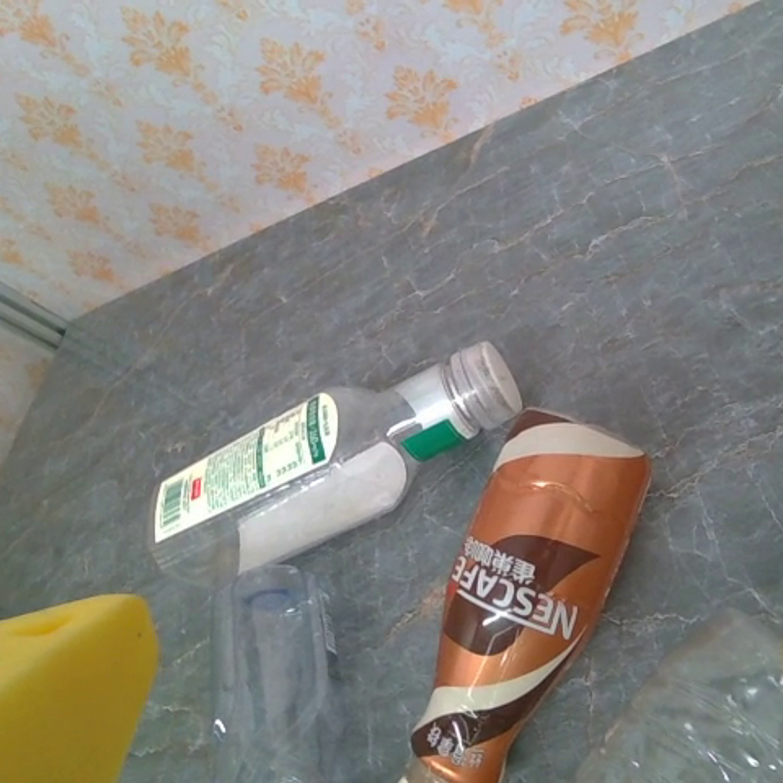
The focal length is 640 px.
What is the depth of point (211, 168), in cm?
54.2
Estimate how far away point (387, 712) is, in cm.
28.5
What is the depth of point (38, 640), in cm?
7.5
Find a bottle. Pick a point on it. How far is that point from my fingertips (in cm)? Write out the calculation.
Where the fingertips would meet: at (470, 626), depth ≈ 9.3 cm
Bottle: at (544, 550), depth ≈ 22.3 cm
Forward = object depth − fingertip depth = 22.3 − 9.3 = 13.0 cm
Right of the fingertips ≈ 2.6 cm
Down from the fingertips ≈ 2.2 cm
Distance = √(forward² + right² + down²) = √(13.0² + 2.6² + 2.2²) = 13.4 cm
